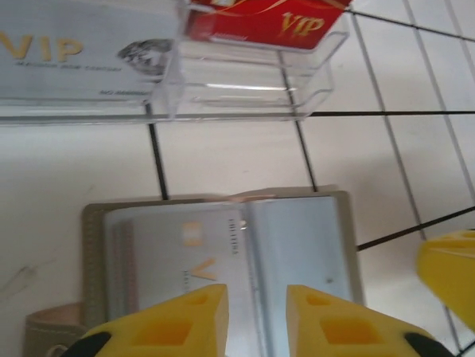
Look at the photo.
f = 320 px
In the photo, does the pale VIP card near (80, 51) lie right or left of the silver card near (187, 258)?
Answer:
left
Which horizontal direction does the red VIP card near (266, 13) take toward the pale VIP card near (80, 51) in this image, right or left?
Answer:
left
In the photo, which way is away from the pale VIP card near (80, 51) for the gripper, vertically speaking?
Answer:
down
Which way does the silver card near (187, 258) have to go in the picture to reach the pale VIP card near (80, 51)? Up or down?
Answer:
up
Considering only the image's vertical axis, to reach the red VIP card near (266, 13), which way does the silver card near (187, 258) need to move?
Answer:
up
